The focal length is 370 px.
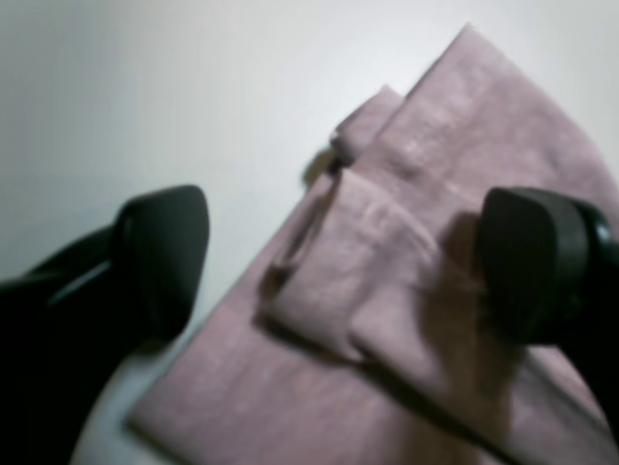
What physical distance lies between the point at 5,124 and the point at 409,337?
145 millimetres

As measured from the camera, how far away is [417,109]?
0.129 m

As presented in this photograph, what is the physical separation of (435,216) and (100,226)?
0.358 ft

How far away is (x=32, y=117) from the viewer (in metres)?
0.126

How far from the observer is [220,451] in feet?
0.373

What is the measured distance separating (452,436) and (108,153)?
14.6 centimetres

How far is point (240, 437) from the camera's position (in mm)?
115

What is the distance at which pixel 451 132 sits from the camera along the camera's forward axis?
13.0cm

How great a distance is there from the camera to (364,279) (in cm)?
11.3

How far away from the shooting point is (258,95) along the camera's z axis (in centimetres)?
13.3

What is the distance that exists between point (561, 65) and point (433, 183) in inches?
3.23

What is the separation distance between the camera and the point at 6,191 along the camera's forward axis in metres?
0.122

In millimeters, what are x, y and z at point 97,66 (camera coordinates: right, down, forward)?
(-70, -55, 130)

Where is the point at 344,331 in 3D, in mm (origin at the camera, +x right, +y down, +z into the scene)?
(11, 30, 113)

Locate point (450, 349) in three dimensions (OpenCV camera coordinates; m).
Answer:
(0.046, 0.038, 0.116)

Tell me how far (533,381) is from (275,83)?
135 mm

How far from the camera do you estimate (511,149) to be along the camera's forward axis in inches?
5.32

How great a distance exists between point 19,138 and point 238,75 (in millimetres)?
71
